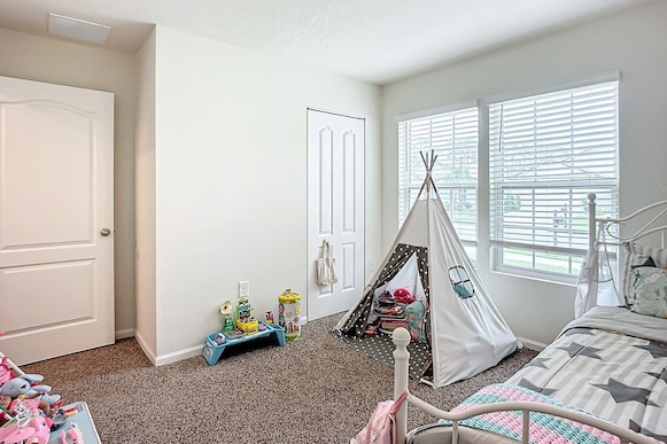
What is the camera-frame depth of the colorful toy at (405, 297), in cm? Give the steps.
Edges: (393, 296), (413, 296)
Physical span across the view: about 19.5 cm
Span in pixels = 413 - 393 = 20 px
Focal length: about 360 px
Distance from the camera = focal length * physical span / span in pixels = 360 * 19.5 / 20 = 351.0 cm
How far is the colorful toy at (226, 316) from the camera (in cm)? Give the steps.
Edges: (225, 300), (227, 332)
Physical span across the view: about 25.4 cm
Span in pixels = sqrt((227 - 225)^2 + (332 - 300)^2) = 32 px
Distance from the camera = focal length * physical span / span in pixels = 360 * 25.4 / 32 = 285.8 cm
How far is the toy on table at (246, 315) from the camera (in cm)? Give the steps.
Edges: (239, 298), (254, 332)
Physical span across the view: about 30.2 cm
Span in pixels = sqrt((254 - 239)^2 + (332 - 298)^2) = 37 px
Distance from the camera = focal length * physical span / span in pixels = 360 * 30.2 / 37 = 293.8 cm
